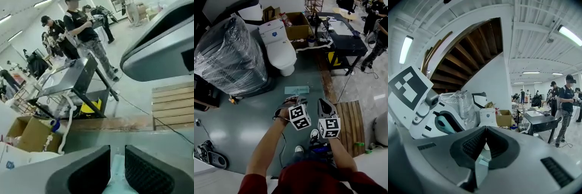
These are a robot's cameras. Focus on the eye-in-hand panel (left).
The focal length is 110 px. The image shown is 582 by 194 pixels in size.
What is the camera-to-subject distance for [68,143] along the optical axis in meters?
1.438

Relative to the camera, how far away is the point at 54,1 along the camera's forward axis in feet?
16.537

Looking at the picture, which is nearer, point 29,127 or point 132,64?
point 132,64

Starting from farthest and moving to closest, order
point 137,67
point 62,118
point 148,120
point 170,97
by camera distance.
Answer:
point 62,118 > point 170,97 > point 148,120 > point 137,67

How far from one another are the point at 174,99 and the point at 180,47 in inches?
55.52

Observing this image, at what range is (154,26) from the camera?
3.45 inches

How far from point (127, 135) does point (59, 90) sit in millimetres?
812

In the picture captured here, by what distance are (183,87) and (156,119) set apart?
624 mm

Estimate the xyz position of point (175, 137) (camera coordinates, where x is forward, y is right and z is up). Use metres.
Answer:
(0.806, 0.671, -0.365)

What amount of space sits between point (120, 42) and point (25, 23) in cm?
583.0

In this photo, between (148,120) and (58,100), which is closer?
(148,120)

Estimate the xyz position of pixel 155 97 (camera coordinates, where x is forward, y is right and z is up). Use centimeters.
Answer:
(136.0, 77.2, -1.5)

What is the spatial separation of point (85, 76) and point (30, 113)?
8.851 ft

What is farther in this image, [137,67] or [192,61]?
[137,67]

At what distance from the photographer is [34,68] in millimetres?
3515

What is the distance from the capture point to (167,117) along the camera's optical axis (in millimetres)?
1052

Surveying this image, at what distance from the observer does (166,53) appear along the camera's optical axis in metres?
0.066

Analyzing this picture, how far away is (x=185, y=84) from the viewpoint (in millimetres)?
1227

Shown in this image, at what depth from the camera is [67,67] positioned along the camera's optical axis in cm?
142.9

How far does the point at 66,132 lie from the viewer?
5.087ft

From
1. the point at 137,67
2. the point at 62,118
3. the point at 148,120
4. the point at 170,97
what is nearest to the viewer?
the point at 137,67

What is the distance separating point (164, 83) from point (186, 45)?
1780 mm

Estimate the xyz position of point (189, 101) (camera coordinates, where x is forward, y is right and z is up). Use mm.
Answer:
(1021, 1050, -63)
